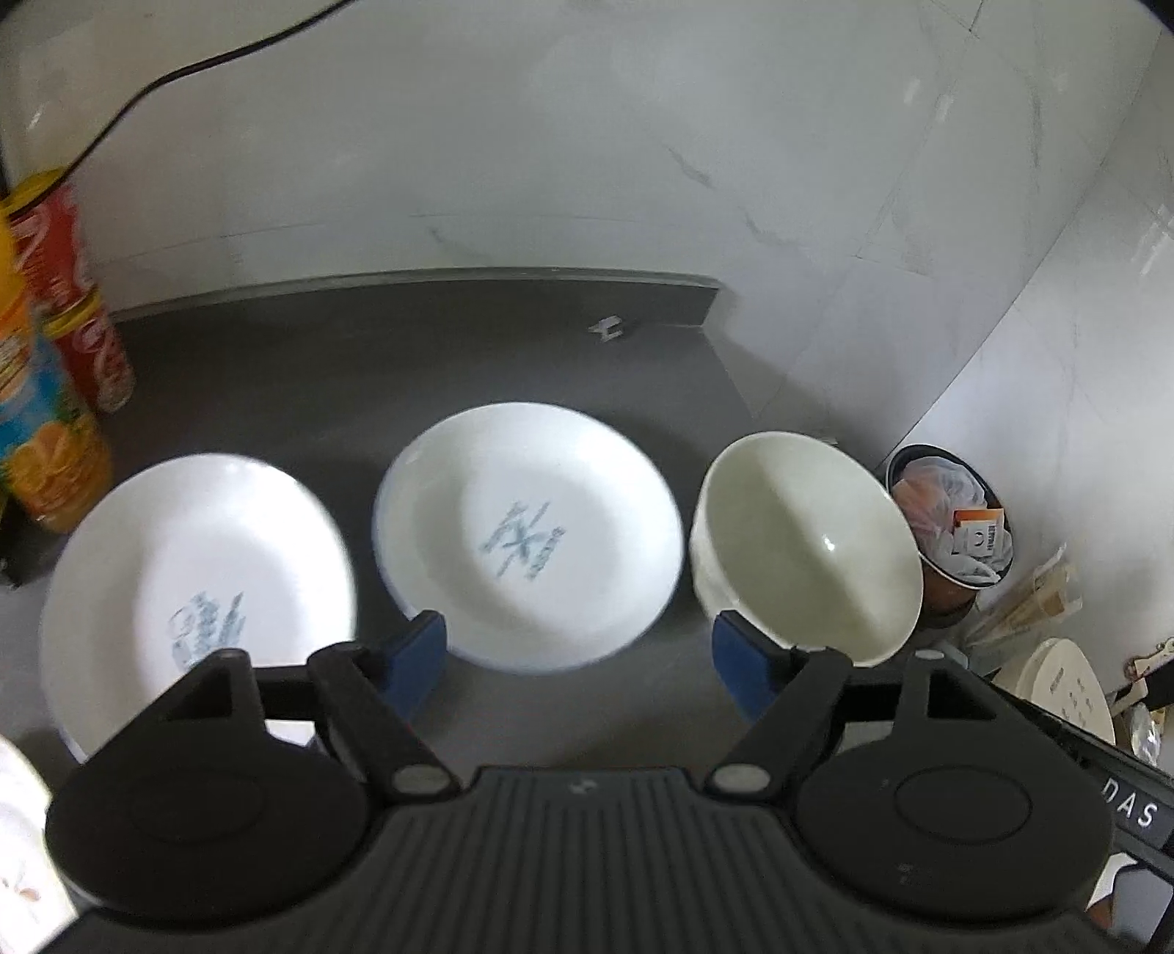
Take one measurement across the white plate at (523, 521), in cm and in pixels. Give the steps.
Real size ≈ 17.4 cm
Edges: (413, 442), (645, 630)
Apparent size = sqrt((645 - 413)^2 + (630 - 442)^2) = 299 px
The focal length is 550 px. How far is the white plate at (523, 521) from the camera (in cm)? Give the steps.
Depth = focal length * real size / apparent size = 550 * 17.4 / 299 = 32.0 cm
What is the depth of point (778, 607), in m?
0.342
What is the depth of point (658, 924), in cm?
3.7
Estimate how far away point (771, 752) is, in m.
0.065
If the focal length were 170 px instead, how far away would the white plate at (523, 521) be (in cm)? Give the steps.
Depth = focal length * real size / apparent size = 170 * 17.4 / 299 = 9.9 cm
